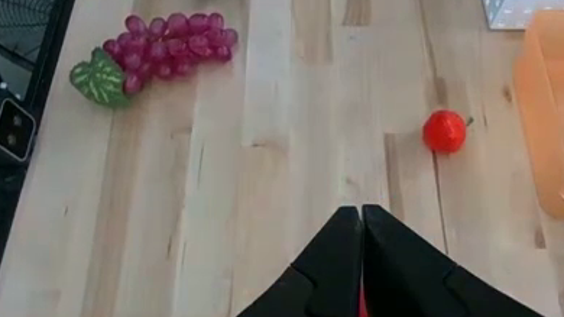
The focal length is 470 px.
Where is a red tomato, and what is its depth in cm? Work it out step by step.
Position in the image: (444, 128)
Edge pixels: (423, 131), (466, 131)
Apparent size = 466 − 423 = 43 px
Physical size ≈ 3.7 cm
Depth = focal length × physical size / apparent size = 470 × 3.7 / 43 = 40.4 cm
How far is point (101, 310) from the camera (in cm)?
36.2
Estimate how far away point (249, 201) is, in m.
0.406
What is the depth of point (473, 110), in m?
0.455
